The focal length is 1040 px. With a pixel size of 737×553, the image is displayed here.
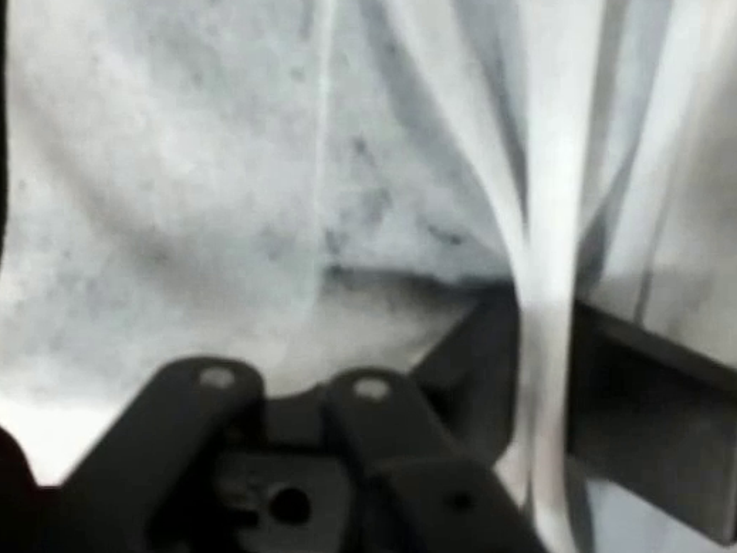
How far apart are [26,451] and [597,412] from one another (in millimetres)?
98

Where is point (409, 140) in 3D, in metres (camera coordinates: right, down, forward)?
(0.006, -0.021, 0.157)

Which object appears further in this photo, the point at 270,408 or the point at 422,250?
the point at 422,250

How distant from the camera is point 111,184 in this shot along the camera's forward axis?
0.535ft

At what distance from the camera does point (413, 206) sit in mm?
160

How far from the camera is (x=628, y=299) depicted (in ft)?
0.53

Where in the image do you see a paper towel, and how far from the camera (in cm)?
(166,88), 15.7 cm

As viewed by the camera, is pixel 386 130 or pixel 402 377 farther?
pixel 386 130

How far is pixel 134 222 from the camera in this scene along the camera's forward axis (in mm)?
165

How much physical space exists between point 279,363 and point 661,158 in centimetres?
6.8

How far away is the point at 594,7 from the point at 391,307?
0.06 m

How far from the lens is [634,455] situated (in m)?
0.15

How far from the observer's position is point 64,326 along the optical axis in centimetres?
17.2

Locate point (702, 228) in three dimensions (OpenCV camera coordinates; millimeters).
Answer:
(50, -7, 157)

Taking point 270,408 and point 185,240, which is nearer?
point 270,408

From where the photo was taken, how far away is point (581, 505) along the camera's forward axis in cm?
17.0

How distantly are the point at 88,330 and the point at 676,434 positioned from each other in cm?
9.4

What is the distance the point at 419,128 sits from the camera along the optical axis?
6.14 inches
